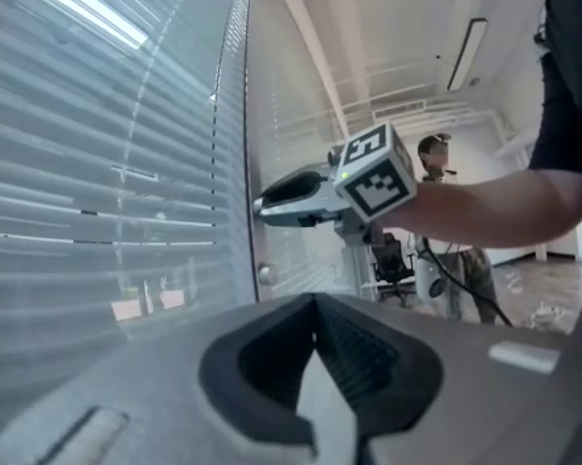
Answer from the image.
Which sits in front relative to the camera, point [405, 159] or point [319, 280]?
Point [405, 159].
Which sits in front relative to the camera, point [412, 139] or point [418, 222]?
Point [418, 222].
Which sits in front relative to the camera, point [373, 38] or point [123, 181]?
Point [123, 181].
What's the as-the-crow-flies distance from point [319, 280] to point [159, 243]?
48.8 cm.
